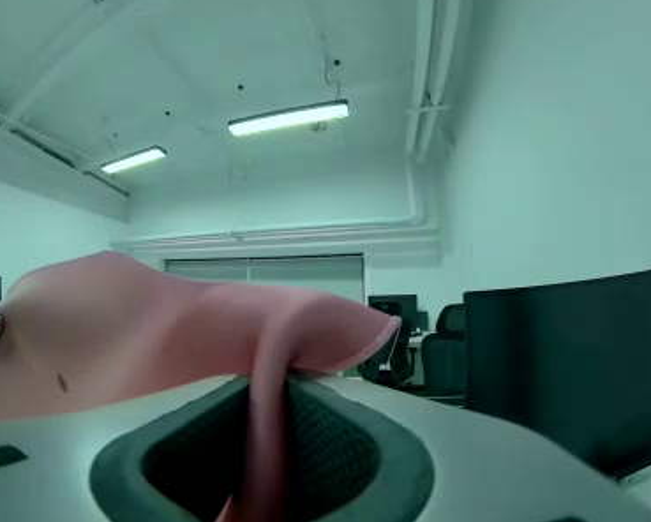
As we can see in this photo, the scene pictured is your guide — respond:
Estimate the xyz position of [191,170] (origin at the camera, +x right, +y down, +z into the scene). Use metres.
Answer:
(-2.181, -1.502, 3.839)

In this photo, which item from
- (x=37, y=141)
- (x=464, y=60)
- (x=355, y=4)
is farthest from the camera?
(x=37, y=141)

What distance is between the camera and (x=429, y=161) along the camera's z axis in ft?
11.030

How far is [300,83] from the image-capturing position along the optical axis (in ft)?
7.980

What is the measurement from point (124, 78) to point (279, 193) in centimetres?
247.4

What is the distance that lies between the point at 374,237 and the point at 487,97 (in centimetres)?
213.1

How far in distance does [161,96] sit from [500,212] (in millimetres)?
3482

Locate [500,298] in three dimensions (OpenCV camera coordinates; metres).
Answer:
(0.262, 0.059, 0.378)

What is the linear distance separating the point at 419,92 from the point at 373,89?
693mm

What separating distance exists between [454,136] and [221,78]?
2.488m

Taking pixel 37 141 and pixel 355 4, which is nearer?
pixel 355 4

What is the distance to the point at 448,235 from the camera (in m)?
3.068

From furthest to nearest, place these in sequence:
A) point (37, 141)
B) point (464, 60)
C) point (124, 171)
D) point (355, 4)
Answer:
point (124, 171), point (37, 141), point (464, 60), point (355, 4)

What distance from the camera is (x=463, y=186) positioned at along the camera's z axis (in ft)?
8.184

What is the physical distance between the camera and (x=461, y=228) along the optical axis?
2.681 m

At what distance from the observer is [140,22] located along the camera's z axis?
1391mm

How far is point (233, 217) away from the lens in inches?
148.92

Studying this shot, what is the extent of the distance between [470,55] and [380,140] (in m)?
1.700

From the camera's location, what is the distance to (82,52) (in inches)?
55.99

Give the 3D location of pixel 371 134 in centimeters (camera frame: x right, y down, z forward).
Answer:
(63.2, -160.4, 323.3)

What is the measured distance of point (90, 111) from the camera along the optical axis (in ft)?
7.220

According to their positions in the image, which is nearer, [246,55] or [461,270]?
[246,55]

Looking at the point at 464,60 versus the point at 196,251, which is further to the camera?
the point at 196,251
